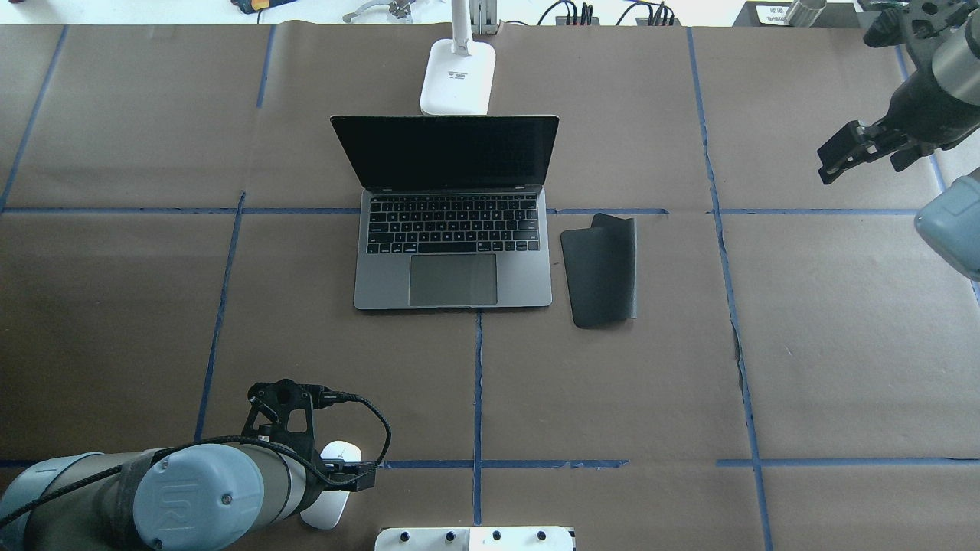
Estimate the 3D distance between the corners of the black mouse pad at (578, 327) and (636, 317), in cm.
9.0
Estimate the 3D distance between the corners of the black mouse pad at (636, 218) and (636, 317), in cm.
16.5
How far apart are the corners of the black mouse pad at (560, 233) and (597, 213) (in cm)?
7.1
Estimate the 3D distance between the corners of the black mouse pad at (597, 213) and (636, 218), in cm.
6.4
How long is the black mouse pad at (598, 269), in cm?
19.2
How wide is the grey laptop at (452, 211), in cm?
31.1
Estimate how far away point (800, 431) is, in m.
0.778
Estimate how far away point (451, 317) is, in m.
0.831
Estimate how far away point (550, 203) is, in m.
0.900
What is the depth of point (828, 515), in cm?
73.8
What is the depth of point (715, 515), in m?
0.735
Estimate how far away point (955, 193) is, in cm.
42.2
